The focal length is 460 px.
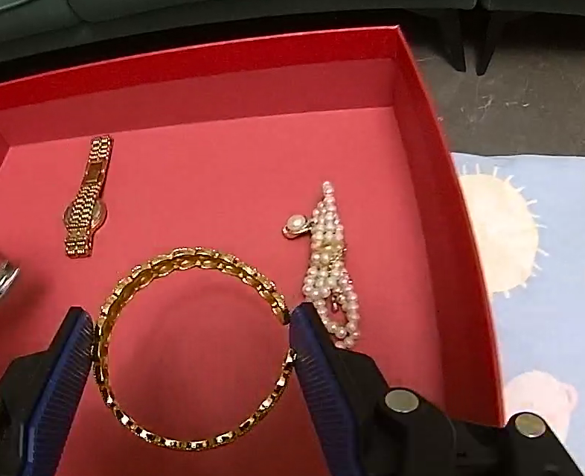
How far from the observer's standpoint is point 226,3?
64.1cm

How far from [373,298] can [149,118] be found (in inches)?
5.93

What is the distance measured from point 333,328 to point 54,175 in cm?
17.2

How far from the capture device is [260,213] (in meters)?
0.203

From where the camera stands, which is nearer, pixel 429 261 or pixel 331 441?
pixel 331 441

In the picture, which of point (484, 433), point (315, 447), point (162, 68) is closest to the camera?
point (484, 433)

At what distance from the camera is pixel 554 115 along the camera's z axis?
2.414 ft

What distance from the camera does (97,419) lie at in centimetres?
15.6

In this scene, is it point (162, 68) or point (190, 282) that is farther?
point (162, 68)

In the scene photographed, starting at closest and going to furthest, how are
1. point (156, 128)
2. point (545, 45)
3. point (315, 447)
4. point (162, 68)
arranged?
point (315, 447)
point (162, 68)
point (156, 128)
point (545, 45)

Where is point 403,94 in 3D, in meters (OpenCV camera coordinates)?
(0.053, -0.064, 0.202)

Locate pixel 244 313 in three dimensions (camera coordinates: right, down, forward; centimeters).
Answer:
(-1.8, 2.9, 17.8)

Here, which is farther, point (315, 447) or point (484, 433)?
point (315, 447)

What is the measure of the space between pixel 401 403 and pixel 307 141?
166 mm

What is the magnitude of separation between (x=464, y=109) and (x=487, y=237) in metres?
0.657

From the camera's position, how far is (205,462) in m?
0.146

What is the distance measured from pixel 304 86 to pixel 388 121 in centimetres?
4.6

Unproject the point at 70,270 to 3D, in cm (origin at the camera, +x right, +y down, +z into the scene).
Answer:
(-10.2, 1.6, 19.4)

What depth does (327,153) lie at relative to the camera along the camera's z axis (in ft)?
0.715

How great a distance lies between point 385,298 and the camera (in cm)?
17.6

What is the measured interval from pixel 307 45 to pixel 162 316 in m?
0.137

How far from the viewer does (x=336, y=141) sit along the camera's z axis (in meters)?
0.221

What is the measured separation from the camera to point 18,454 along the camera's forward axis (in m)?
0.059
